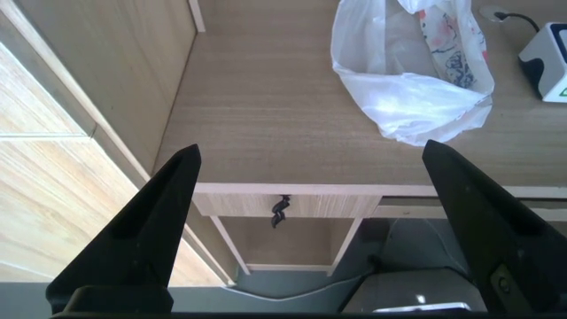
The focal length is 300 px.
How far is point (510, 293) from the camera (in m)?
0.08
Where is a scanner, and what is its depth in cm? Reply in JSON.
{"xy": [547, 61], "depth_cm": 45.0}
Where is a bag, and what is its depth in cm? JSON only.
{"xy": [412, 66], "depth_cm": 50.5}
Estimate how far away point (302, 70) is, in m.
0.51
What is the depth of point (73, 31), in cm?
25.6
